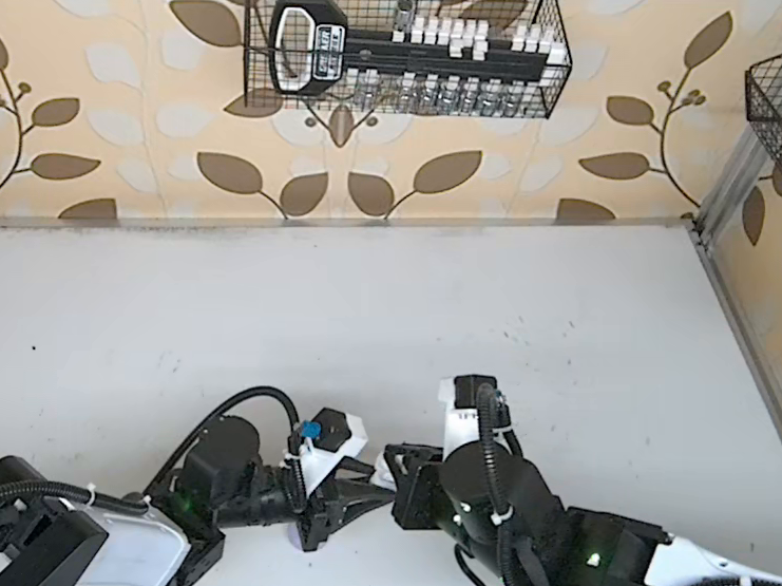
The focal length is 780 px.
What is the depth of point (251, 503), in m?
0.75
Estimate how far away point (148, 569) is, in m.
0.63
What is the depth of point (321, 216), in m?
1.26
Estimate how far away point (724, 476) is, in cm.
95.2
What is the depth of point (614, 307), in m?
1.11
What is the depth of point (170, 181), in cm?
119.9
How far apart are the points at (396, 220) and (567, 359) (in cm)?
35.6
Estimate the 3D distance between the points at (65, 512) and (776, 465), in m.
0.88
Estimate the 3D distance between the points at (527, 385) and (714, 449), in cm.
23.7
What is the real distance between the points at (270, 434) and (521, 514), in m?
0.25
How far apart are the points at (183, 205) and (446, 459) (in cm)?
75.7
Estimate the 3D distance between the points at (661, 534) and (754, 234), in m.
0.78
